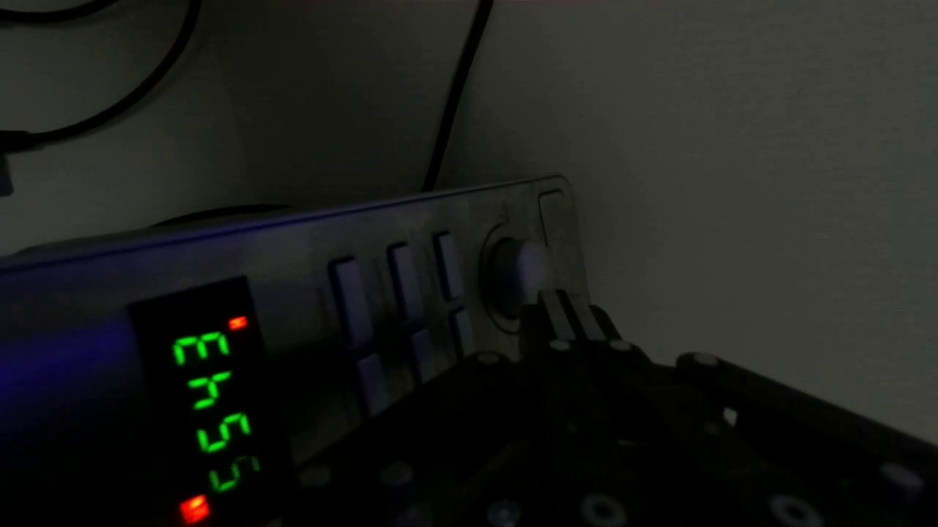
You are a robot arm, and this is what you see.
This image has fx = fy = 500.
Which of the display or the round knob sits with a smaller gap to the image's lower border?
the display
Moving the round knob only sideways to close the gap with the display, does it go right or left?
left
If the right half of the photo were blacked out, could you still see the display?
yes
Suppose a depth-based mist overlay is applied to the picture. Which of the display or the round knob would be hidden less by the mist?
the display
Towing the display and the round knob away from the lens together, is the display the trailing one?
yes
